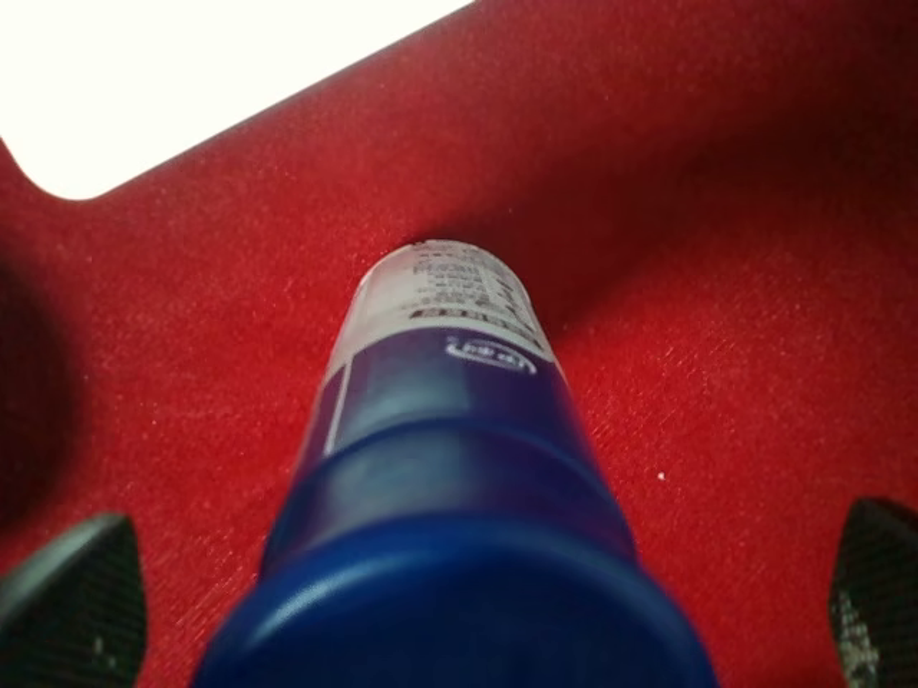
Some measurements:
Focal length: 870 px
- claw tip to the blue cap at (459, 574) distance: 5 cm
